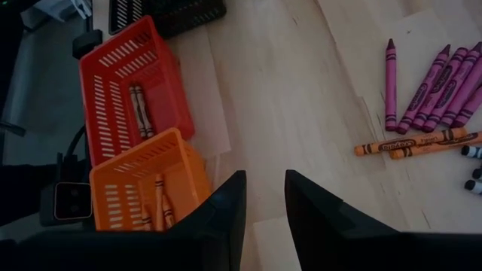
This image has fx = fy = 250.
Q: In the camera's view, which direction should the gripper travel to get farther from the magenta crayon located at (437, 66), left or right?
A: Left
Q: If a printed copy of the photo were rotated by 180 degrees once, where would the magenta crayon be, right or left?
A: Left
